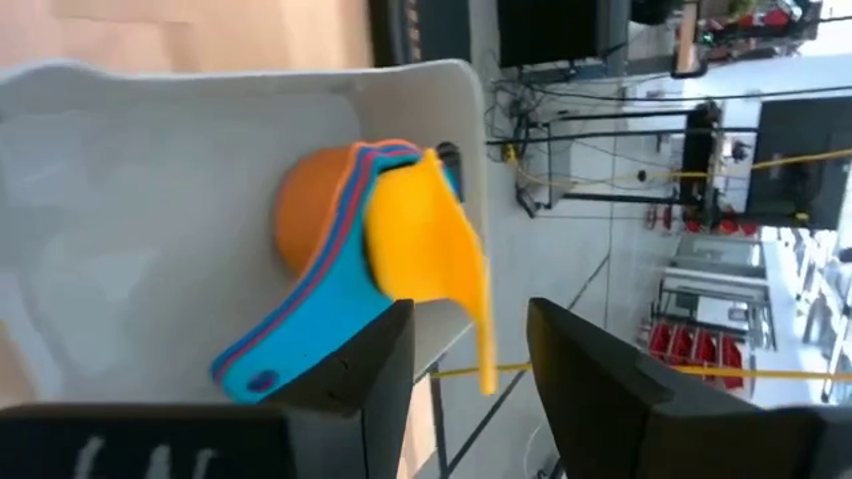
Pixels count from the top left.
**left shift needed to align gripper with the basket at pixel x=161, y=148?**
yes

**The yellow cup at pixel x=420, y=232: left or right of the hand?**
left

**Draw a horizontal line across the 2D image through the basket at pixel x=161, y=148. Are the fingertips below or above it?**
below

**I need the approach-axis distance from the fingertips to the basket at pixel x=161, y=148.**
7.6 cm

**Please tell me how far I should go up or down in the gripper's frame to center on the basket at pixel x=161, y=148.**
up: 3.1 cm

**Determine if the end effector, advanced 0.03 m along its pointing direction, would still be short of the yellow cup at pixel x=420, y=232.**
yes

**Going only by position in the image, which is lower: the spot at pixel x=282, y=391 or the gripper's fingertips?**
the spot at pixel x=282, y=391

